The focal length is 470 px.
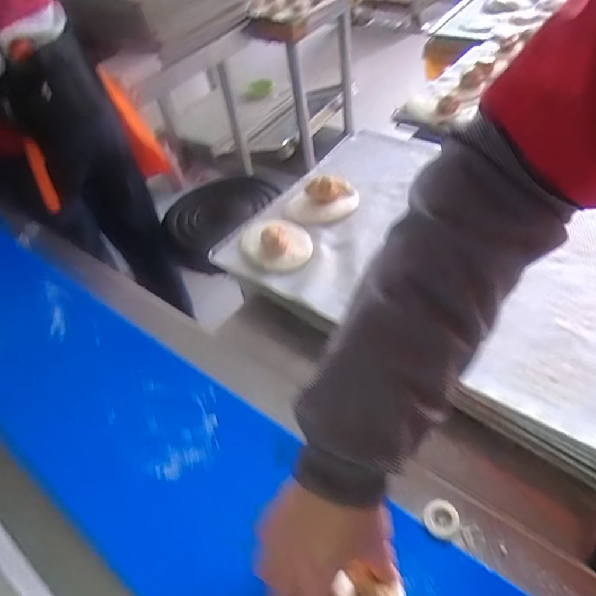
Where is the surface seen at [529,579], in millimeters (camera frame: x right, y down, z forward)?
(196, 239, 396)

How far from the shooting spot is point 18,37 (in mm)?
851

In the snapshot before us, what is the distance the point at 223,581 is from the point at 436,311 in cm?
31.1

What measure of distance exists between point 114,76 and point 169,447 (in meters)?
1.194

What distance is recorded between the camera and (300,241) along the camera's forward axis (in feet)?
2.146

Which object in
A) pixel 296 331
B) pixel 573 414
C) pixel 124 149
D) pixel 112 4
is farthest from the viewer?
pixel 112 4

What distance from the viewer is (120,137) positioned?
3.655ft

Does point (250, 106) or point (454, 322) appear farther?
point (250, 106)

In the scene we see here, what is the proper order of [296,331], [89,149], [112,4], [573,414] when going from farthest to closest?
[112,4] → [89,149] → [296,331] → [573,414]

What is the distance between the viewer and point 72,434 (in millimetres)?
525

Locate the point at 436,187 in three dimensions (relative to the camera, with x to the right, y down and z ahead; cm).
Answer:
(9.6, -7.7, 32.5)

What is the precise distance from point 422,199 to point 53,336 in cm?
55.6

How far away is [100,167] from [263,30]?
2.500 feet

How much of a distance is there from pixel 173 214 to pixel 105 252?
0.287 meters

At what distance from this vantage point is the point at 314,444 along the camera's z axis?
324 mm

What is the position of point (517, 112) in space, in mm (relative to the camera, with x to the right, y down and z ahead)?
(133, -112, 283)

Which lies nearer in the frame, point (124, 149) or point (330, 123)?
point (124, 149)

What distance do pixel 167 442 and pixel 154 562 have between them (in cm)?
11.6

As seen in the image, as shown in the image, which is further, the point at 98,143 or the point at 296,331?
the point at 98,143

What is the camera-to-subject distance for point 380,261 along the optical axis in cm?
34.5

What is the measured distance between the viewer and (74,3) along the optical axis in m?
1.249

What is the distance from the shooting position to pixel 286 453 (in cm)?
50.0

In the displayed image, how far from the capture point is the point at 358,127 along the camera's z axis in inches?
88.15
